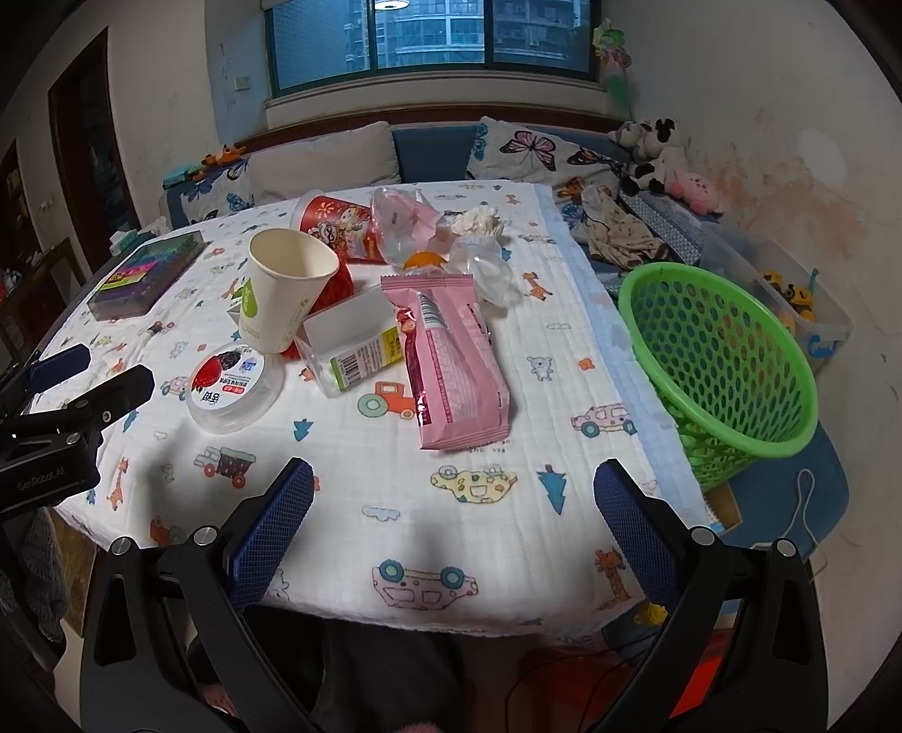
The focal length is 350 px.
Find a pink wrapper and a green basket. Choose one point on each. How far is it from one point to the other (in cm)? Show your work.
Pink wrapper: at (461, 395), depth ≈ 20.4 cm
Green basket: at (725, 367), depth ≈ 37.9 cm
Difference across the image ≈ 37.7 cm
Depth difference = 37.9 - 20.4 = 17.5 cm
Distance = sqrt(difference across the image^2 + depth difference^2) = sqrt(37.7^2 + 17.5^2) = 41.6 cm
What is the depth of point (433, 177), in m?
1.226
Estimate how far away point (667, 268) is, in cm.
35.2
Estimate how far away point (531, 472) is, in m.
0.201
